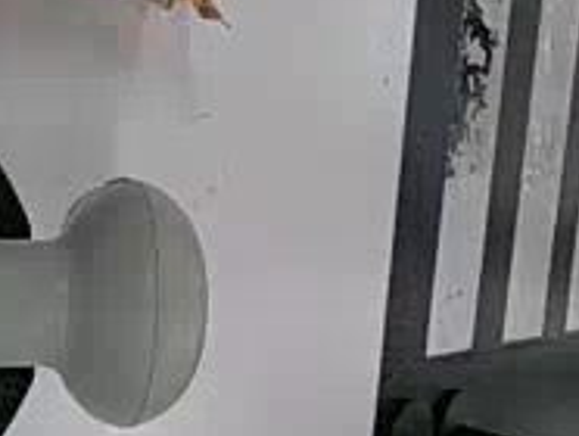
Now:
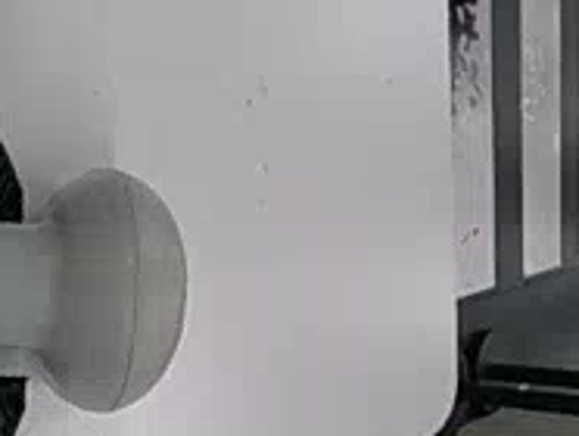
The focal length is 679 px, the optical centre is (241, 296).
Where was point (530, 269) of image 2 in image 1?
[510, 335]
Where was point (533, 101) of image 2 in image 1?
[534, 172]
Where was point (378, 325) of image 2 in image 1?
[291, 419]
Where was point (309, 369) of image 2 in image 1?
out of view
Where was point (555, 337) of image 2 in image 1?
[527, 405]
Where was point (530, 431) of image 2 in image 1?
out of view
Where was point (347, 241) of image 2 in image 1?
[268, 342]
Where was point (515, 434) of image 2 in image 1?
out of view
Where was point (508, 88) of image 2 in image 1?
[510, 158]
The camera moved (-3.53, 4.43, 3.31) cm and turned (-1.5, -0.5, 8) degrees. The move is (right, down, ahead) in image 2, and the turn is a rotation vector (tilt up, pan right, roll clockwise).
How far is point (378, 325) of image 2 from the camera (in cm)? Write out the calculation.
Same point in image 1: (291, 419)
Lens distortion: small
With the camera's turn undone = (291, 419) rotated by (1.5, 0.5, -8) degrees = (312, 392)
Parallax in y = 392 - 325 = 67 px
Pixels from centre = 392 - 296 = 96 px
Depth = (focal length * move down - pixels from centre * move ahead) / parallax = (679 * 4.43 - 96 * 3.31) / 67 = (3007.97 - 317.76) / 67 = 2690.21 / 67 = 40.2 cm
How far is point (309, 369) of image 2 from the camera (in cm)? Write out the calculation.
Same point in image 1: out of view, so can't triangulate
Depth by eye ≈ 35.1 cm
